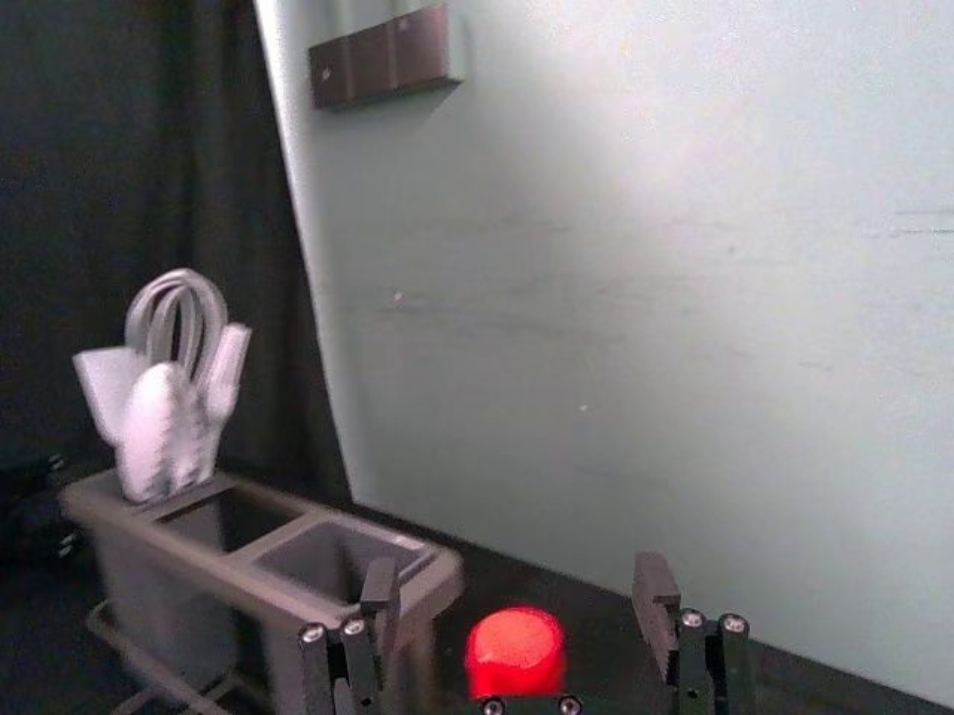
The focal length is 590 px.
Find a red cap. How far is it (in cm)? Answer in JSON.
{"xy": [515, 647], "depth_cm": 19.0}
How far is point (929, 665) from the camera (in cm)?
61.6
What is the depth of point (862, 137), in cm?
54.2
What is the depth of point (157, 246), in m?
0.867
